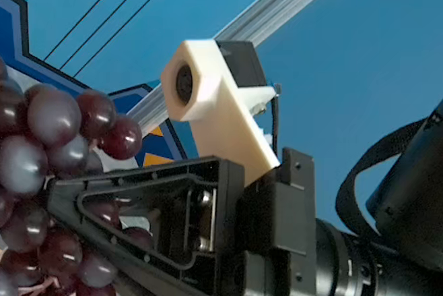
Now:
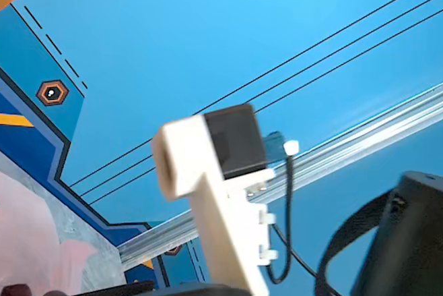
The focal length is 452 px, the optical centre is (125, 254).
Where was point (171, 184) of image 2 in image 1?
moved
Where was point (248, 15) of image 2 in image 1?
out of view
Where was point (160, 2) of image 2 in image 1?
out of view
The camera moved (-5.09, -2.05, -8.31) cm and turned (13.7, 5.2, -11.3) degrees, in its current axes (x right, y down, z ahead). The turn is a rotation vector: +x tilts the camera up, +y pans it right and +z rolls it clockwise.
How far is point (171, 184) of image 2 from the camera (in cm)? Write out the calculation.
Match in image 1: it moved, so can't triangulate
Depth by eye ≈ 21.2 cm
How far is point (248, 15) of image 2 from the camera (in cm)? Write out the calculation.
Match in image 1: out of view, so can't triangulate
Depth by eye ≈ 62.6 cm
